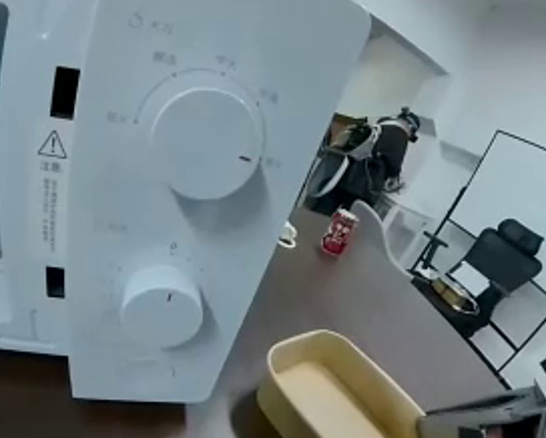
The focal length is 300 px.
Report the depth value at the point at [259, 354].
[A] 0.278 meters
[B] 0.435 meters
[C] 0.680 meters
A

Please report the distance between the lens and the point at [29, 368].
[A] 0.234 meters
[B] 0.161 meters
B

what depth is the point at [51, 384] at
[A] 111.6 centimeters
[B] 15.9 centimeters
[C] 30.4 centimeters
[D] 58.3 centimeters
B

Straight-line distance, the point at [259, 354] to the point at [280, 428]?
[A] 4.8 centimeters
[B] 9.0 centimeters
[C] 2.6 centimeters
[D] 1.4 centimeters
B

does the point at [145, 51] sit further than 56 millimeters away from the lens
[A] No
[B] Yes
B

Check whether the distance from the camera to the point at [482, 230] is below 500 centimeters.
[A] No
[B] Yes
B

